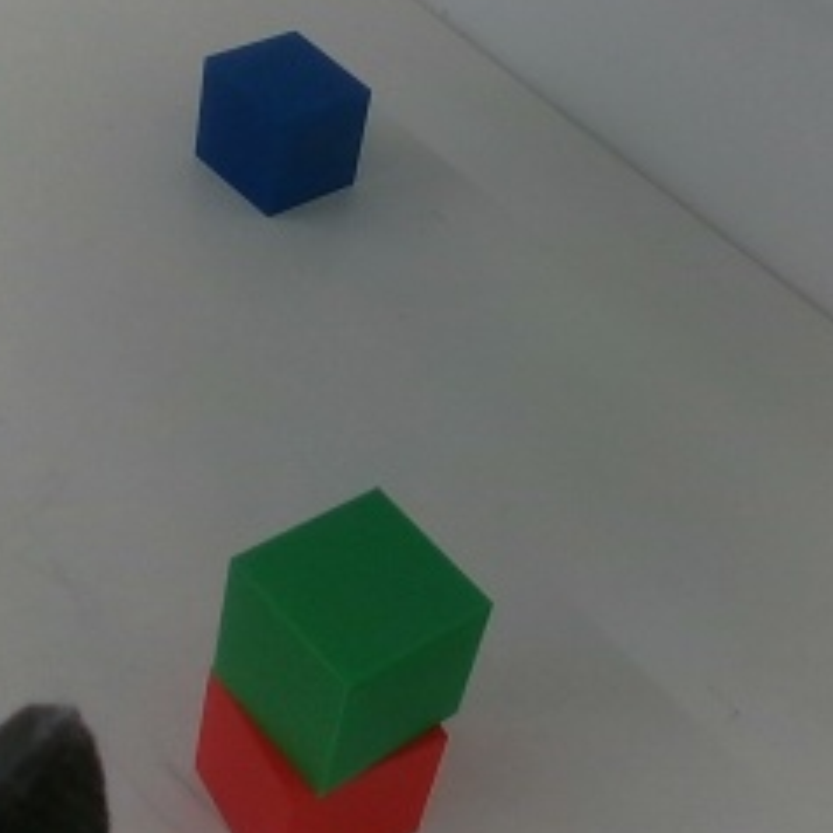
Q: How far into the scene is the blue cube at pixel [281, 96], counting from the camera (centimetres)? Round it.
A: about 66 cm
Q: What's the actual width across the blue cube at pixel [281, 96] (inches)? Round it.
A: about 3 in
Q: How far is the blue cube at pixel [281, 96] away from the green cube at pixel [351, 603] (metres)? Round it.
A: about 0.31 m
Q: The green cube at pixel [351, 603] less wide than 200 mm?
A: yes
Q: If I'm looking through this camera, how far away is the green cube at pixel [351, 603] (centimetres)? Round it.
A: about 41 cm
